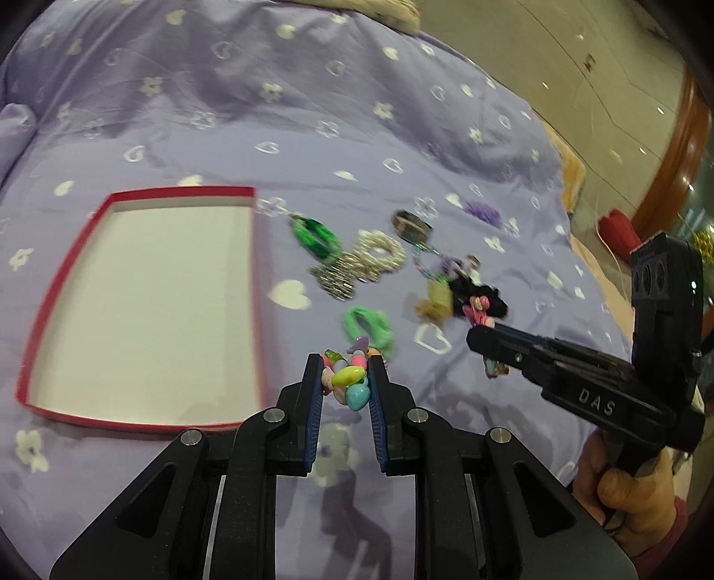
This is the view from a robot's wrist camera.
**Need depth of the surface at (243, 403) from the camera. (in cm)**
17.2 centimeters.

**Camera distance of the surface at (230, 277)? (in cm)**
24.9 centimeters.

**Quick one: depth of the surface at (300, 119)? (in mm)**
460 millimeters.

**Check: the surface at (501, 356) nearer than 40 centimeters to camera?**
Yes.

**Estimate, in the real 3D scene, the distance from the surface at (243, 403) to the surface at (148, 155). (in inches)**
16.8 inches.

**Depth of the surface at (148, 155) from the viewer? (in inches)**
12.9 inches.

